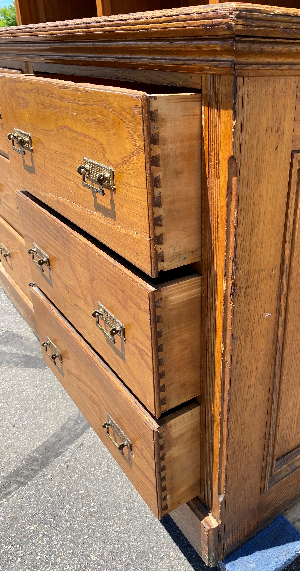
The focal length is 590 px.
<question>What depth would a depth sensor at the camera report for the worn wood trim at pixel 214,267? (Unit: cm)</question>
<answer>about 78.2 cm</answer>
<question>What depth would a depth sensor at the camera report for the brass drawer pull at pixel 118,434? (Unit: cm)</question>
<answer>about 98.2 cm</answer>
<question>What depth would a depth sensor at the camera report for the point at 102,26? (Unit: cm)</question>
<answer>about 76.3 cm</answer>
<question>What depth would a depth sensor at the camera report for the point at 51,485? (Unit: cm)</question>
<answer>about 120.0 cm</answer>
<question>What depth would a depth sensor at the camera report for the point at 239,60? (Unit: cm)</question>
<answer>about 65.1 cm</answer>
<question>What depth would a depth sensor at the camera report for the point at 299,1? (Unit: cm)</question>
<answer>about 89.5 cm</answer>
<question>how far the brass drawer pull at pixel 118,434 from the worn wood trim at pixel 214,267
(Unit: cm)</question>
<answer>about 36.4 cm</answer>
